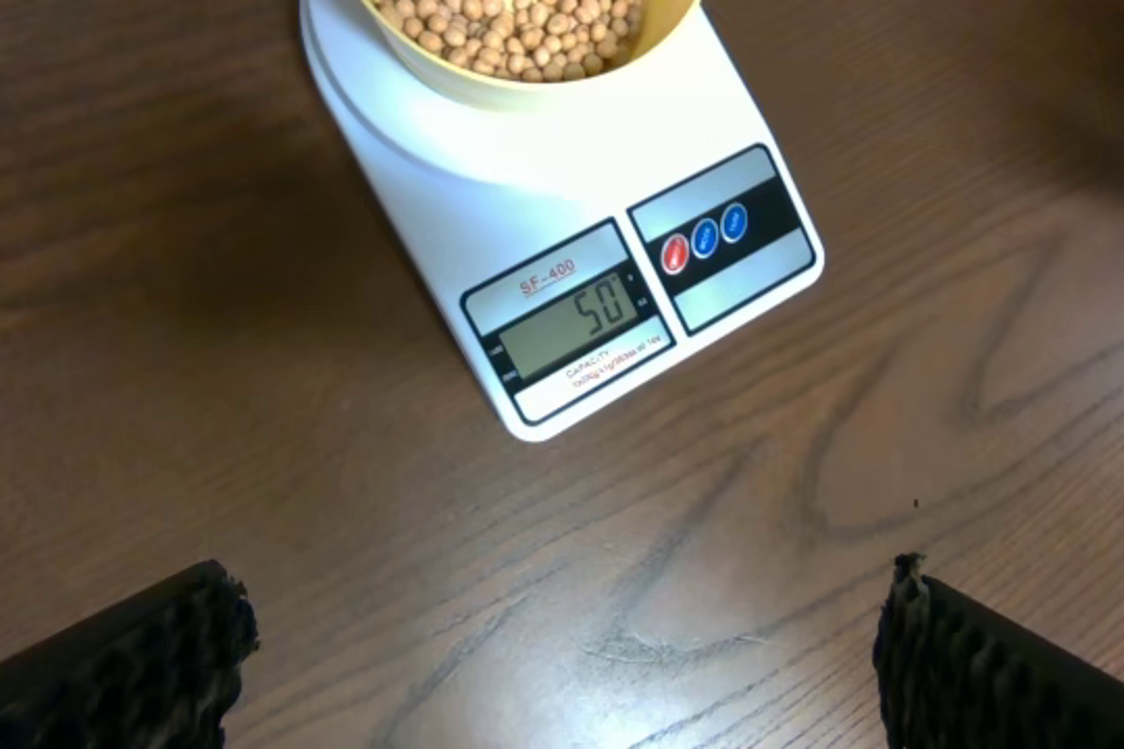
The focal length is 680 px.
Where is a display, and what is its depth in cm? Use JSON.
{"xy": [594, 308], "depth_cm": 25.4}
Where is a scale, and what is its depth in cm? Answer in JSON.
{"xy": [602, 225], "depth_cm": 25.5}
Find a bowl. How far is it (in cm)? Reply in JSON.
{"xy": [488, 92], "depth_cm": 20.1}
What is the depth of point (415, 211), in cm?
24.0
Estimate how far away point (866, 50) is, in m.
0.31
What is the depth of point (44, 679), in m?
0.06
